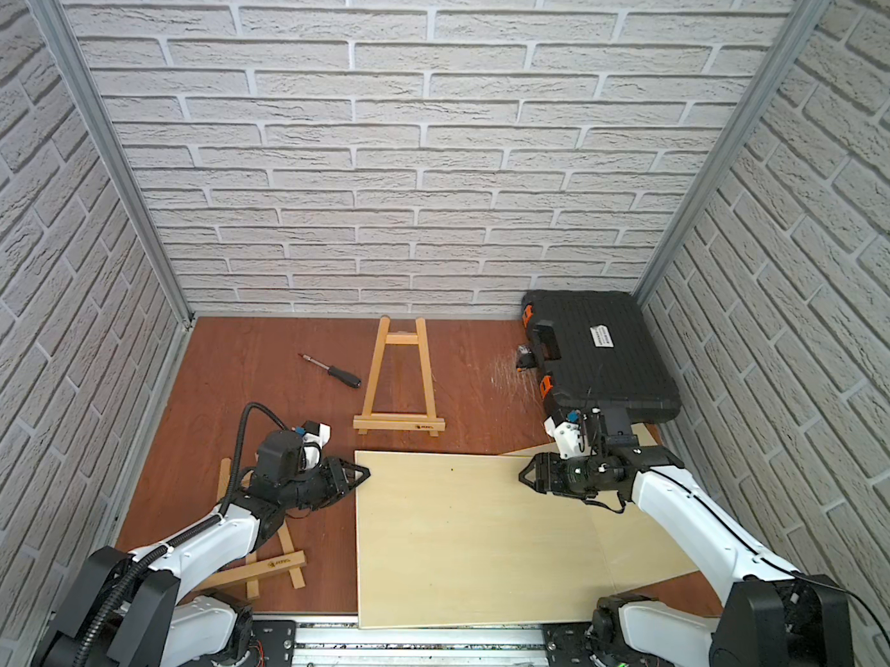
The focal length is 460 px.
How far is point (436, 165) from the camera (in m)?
0.952
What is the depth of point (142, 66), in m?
0.810
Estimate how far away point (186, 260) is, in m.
1.141
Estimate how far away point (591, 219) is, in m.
1.056
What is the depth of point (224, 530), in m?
0.574
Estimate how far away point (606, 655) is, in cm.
68.3
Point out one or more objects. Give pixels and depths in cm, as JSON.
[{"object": "small black orange tool", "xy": [525, 360], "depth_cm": 113.1}, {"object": "black screwdriver", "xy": [348, 379], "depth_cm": 109.0}]
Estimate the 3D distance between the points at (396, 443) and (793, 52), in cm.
96.7
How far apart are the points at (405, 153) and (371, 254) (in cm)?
26.0
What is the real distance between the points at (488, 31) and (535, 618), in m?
0.975
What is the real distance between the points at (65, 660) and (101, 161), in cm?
86.0
